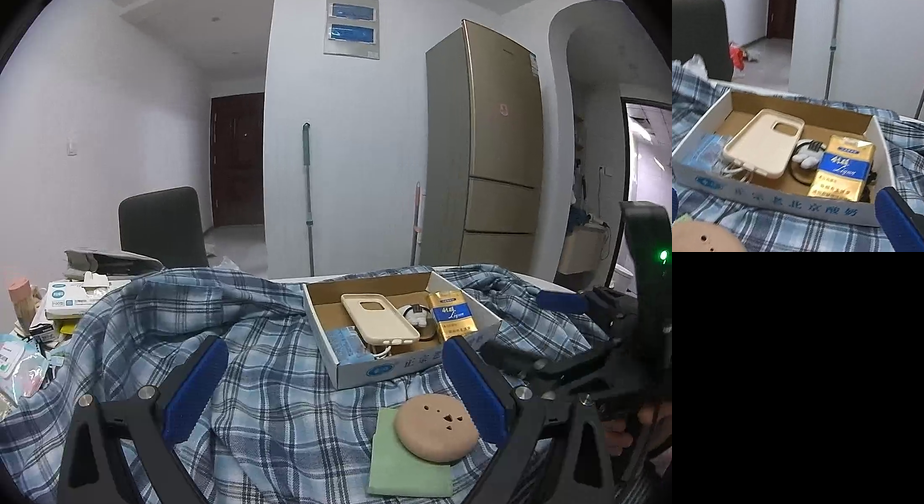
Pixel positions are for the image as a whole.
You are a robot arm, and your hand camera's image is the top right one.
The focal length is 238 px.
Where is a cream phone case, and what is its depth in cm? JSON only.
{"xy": [764, 143], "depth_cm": 30.6}
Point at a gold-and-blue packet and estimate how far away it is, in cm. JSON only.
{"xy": [843, 170], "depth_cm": 24.8}
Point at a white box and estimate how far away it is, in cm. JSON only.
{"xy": [783, 197], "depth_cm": 21.8}
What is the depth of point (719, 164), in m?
0.254
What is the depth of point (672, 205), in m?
0.101
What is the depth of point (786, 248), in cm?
20.2
